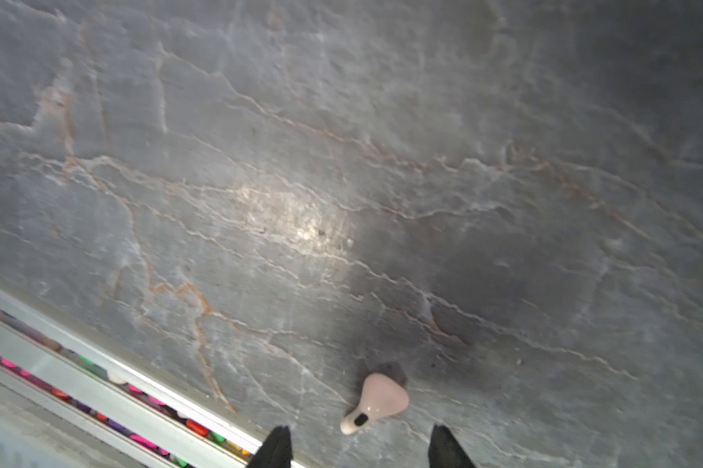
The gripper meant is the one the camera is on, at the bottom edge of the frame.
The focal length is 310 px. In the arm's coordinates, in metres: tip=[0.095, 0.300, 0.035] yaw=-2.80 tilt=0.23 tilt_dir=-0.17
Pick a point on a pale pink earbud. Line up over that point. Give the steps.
Pale pink earbud: at (384, 397)
Going straight down, the gripper lands at: (364, 405)
Gap right in the image ≈ 0.006 m
Gap up in the image ≈ 0.002 m
Image right, in the arm's axes = (cos(yaw), sin(yaw)) = (cos(-2.80), sin(-2.80)) = (-0.942, -0.335)
Image up, in the arm's axes = (-sin(yaw), cos(yaw)) = (0.335, -0.942)
Move = gap right · image right + gap up · image up = 0.006 · (-0.942, -0.335) + 0.002 · (0.335, -0.942) = (-0.005, -0.004) m
New position = tip + move = (0.095, 0.300) + (-0.005, -0.004) = (0.090, 0.296) m
Distance to move = √((-0.005)² + (-0.004)²) = 0.006 m
Lined up before the move (within 0.02 m)? 0.006 < 0.02, so yes
